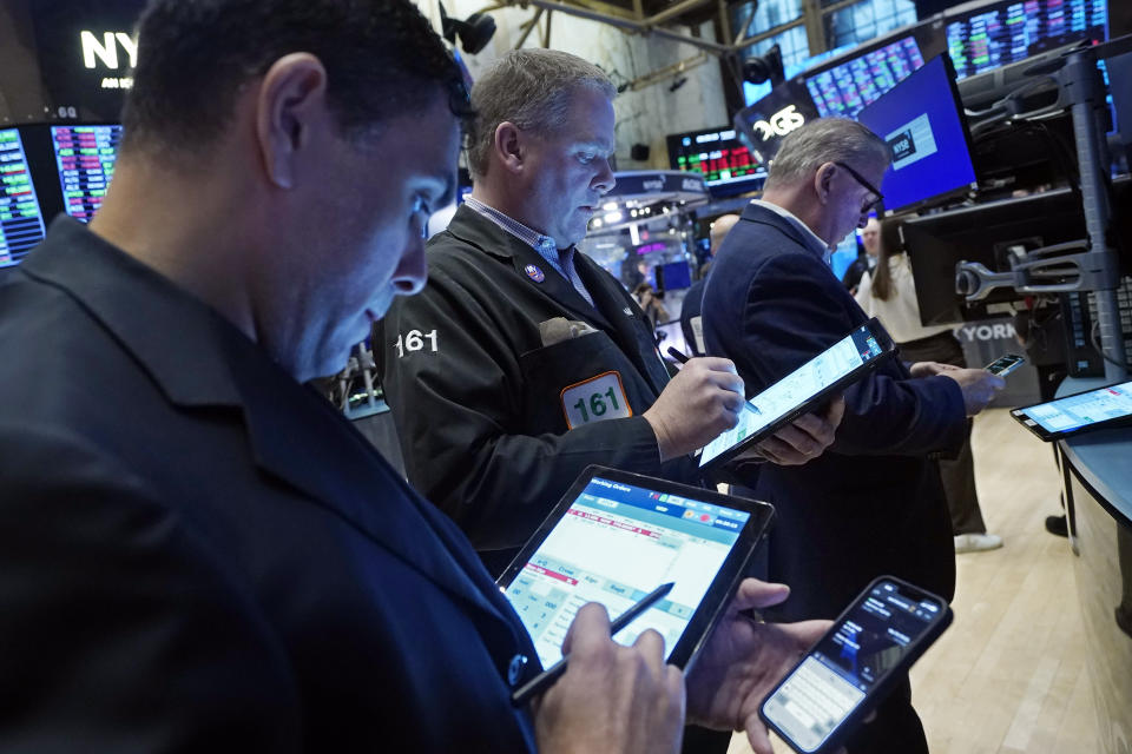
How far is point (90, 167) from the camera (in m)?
2.499
